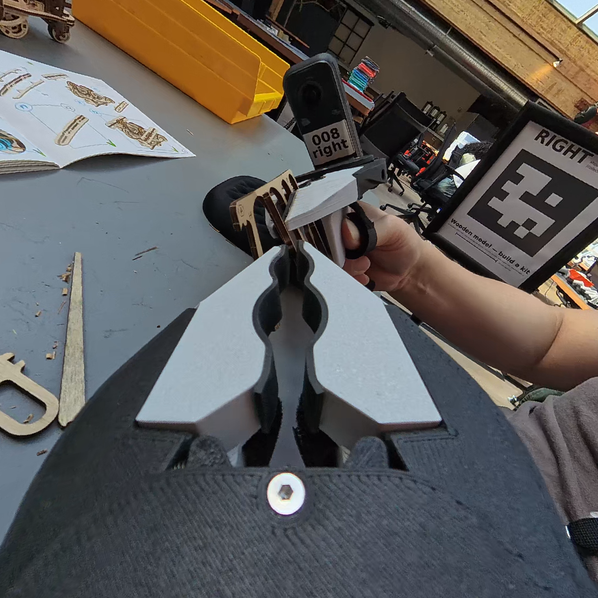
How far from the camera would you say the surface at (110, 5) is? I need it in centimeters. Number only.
39.6
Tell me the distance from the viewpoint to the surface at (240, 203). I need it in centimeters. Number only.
13.9
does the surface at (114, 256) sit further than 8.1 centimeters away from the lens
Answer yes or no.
yes
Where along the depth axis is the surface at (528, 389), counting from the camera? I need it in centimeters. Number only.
48.7
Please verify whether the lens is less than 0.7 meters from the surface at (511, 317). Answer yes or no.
yes
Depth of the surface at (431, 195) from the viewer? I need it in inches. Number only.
121.0
